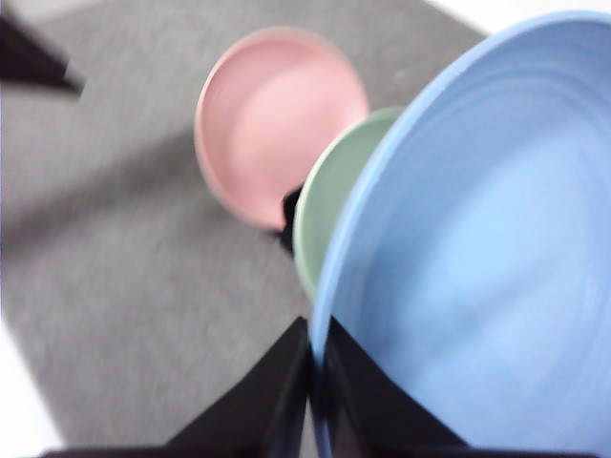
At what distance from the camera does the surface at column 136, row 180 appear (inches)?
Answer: 20.0 inches
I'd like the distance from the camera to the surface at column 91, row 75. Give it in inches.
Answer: 23.8 inches
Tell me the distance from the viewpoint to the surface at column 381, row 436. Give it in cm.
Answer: 6.8 centimetres
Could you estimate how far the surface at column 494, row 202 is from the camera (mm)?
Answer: 160 millimetres
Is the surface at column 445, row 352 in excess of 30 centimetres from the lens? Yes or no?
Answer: No
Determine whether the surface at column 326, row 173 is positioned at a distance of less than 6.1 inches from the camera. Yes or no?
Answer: No
